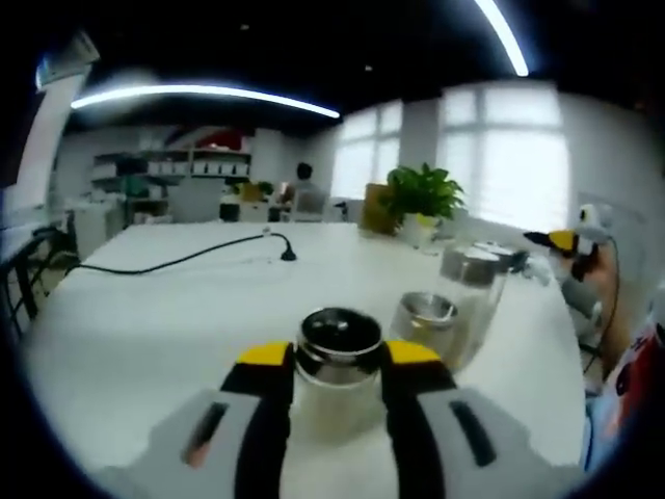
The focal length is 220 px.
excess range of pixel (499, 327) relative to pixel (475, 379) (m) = 0.094
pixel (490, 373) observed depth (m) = 0.159
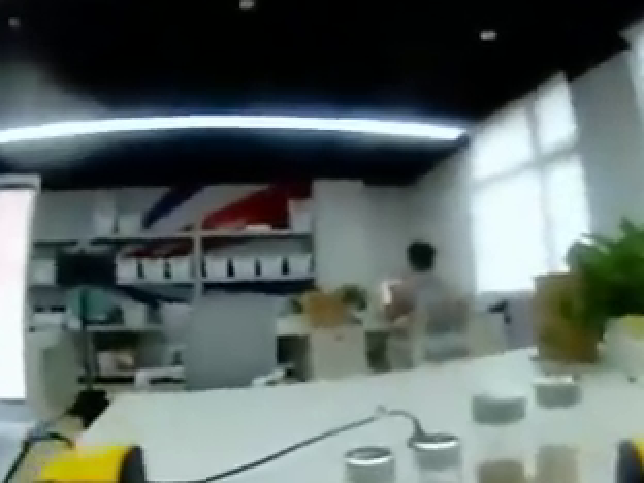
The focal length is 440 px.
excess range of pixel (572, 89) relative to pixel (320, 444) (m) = 2.259
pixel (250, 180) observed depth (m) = 5.524
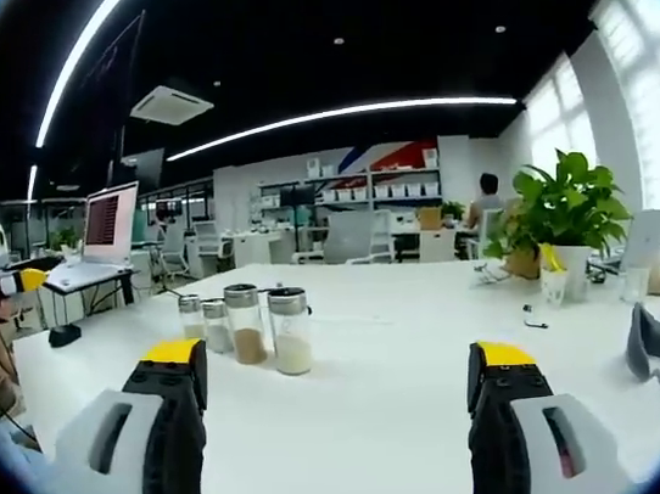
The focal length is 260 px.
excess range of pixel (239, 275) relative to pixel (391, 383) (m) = 0.735
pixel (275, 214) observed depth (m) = 5.437
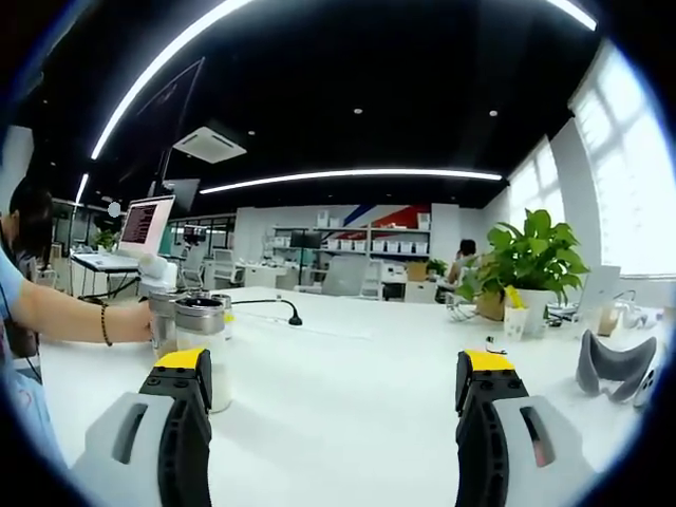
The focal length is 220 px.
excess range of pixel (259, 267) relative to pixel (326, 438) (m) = 3.394
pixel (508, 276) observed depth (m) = 0.517
